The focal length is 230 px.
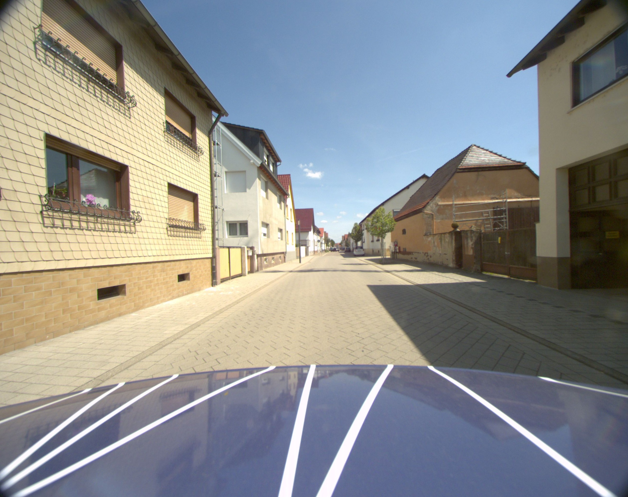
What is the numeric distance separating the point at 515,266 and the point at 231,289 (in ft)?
37.2

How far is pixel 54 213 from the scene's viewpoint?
396 cm

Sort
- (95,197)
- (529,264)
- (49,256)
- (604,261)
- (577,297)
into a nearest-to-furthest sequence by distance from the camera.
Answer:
(49,256) → (95,197) → (577,297) → (604,261) → (529,264)

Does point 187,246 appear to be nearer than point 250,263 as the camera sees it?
Yes

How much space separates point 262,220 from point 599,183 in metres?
14.7

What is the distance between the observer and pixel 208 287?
8.98 meters

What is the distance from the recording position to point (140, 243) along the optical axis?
5.82m

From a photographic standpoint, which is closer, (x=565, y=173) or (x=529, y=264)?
(x=565, y=173)

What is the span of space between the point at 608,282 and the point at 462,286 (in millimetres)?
3604

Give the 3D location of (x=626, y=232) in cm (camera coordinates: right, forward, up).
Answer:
(908, 669, 47)

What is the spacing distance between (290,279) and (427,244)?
10.7 metres

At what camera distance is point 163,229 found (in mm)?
6621

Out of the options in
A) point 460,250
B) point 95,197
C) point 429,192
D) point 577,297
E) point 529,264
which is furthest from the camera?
point 429,192

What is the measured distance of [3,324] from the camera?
11.1ft

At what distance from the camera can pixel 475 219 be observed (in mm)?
15412

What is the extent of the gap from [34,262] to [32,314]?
33.1 inches

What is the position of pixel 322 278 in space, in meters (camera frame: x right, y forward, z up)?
(0.41, 11.52, -1.53)

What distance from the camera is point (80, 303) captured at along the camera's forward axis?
174 inches

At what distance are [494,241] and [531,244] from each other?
6.31 feet

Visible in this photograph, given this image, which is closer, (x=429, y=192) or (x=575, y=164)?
(x=575, y=164)

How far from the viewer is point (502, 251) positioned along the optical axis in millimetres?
9699

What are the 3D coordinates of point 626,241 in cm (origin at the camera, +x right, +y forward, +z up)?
(916, 676, 20)

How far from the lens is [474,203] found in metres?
16.8
